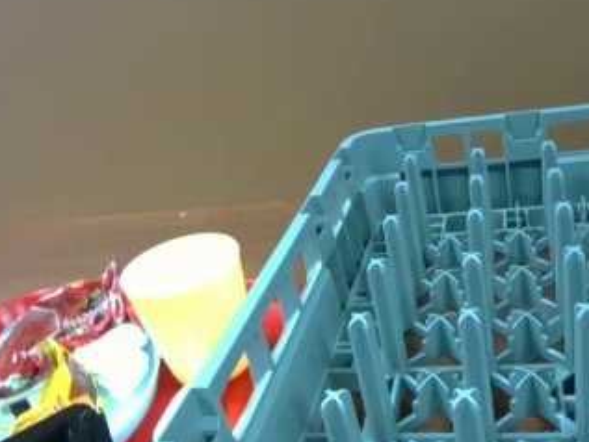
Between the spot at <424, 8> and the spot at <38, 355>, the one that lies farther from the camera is the spot at <424, 8>.
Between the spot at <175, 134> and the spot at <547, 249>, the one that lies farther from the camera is the spot at <175, 134>.
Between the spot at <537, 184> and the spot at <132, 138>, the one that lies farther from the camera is the spot at <132, 138>.
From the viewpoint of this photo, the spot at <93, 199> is 78 centimeters away.
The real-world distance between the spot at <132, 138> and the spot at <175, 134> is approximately 6 centimeters.
